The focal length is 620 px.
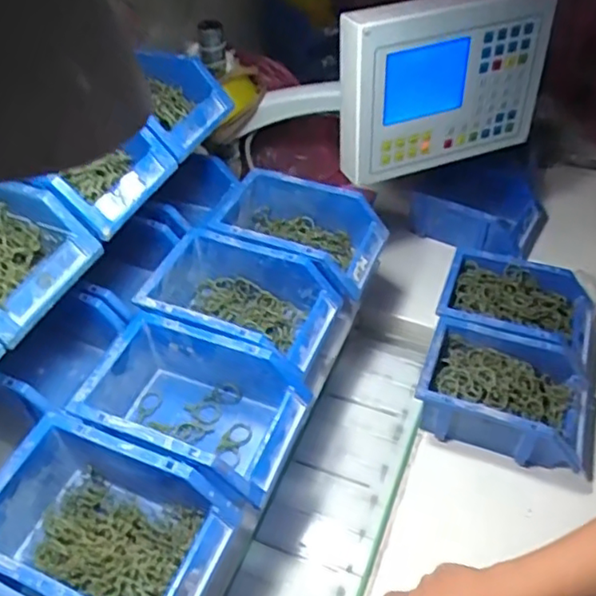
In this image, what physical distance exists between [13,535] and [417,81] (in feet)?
1.951

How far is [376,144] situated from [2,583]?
563 mm

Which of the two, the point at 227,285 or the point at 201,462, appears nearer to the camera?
the point at 201,462

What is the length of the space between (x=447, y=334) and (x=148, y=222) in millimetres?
365

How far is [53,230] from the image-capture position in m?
0.534

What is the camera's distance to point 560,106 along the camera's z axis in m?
1.004

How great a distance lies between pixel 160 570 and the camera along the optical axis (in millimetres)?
485

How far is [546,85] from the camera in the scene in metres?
0.972

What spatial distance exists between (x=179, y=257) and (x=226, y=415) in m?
0.178

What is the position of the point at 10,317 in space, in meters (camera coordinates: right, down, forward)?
(-0.221, 0.015, 0.475)

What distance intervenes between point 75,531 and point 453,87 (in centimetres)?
59.2

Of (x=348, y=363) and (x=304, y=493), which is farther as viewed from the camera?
(x=348, y=363)

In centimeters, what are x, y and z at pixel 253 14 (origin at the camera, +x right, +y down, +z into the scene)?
(-9.1, -58.0, 126.0)

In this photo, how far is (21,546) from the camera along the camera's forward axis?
1.682ft

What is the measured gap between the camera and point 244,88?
32.94 inches

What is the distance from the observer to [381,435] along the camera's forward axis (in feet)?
2.273

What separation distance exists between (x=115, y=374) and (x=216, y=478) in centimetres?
14.9

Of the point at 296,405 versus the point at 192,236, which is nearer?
the point at 296,405

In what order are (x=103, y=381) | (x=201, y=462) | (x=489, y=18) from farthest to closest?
1. (x=489, y=18)
2. (x=103, y=381)
3. (x=201, y=462)

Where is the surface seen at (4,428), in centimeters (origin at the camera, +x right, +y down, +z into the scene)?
(-34.5, 15.4, 72.4)

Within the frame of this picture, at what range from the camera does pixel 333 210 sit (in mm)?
740

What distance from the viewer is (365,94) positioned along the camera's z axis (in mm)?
678

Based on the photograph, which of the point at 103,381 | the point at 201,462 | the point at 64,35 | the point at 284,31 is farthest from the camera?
the point at 284,31
